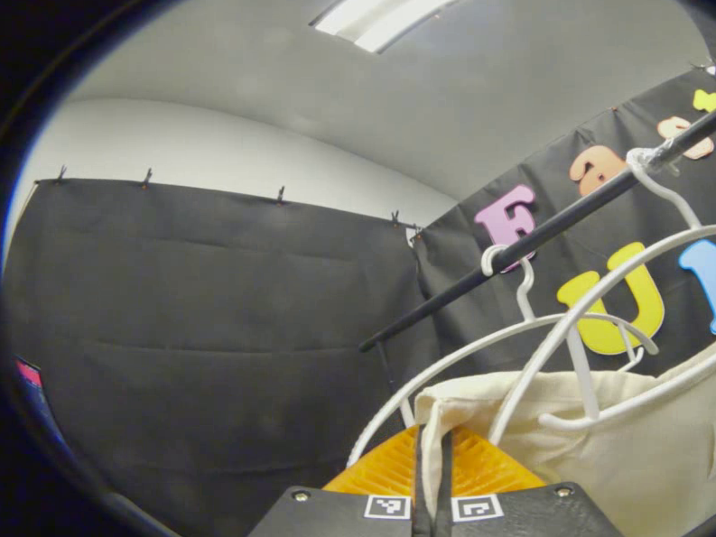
Could you tell me how far apart the surface at (252, 332) and the dark rail at (566, 215) really are (millimeters)? A rough figure will do. Just the number.
Answer:
863
depth of the surface at (252, 332)
(in millimeters) A rough figure will do. Just the number.
Answer:
839
Next: depth of the surface at (568, 237) minus depth of the dark rail at (566, 215). (in millimeters) A rough figure will do. Just the number.
Answer:
548
Of the surface at (538, 400) and the surface at (235, 302), which lies nearer to the camera?
Answer:
surface at (538, 400)
If you measured from the camera, would the surface at (413, 232) or the surface at (278, 281) be closer?
Answer:
surface at (278, 281)
distance camera the surface at (429, 148)
(in millimeters) A rough figure will do. Just the number.
Answer:
2132
